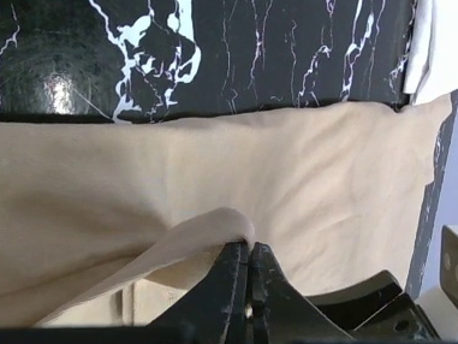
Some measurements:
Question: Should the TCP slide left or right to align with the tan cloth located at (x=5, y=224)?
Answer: left

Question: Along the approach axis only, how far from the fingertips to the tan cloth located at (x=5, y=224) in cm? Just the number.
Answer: 2.0

